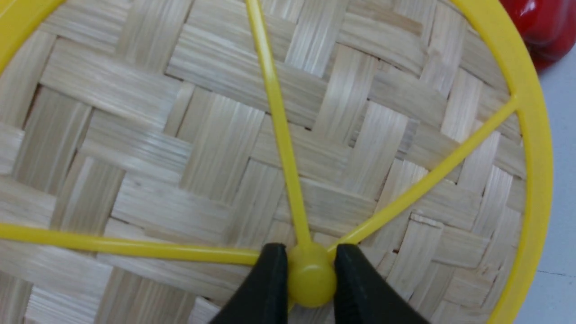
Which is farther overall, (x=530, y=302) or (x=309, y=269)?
(x=530, y=302)

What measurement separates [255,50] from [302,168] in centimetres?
3.8

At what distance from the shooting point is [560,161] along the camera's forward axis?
0.851 feet

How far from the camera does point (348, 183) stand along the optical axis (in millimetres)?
127

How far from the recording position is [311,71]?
0.403 feet

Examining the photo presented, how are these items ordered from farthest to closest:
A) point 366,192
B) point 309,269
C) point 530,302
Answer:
point 530,302, point 366,192, point 309,269

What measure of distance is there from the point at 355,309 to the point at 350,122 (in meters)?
0.059

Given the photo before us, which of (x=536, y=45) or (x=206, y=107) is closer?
(x=206, y=107)

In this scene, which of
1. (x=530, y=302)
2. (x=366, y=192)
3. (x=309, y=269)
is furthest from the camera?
(x=530, y=302)

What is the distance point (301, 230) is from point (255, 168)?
0.023m

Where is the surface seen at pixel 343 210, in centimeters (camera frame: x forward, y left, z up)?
(12.6, -1.5, -1.3)

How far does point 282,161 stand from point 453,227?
0.058 metres

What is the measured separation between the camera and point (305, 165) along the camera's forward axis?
126 millimetres

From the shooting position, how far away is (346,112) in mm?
125

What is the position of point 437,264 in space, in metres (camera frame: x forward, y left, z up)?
(0.129, -0.044, -0.030)

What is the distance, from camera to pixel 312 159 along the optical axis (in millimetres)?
126

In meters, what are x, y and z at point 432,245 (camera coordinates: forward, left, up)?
(0.129, -0.043, -0.024)

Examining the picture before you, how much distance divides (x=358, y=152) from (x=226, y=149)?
4.1 centimetres

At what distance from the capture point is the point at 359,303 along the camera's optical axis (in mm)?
85

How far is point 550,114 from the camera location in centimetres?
27.1

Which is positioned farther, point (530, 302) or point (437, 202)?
point (530, 302)

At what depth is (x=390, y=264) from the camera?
12.6cm

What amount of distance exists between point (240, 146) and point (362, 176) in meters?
0.039
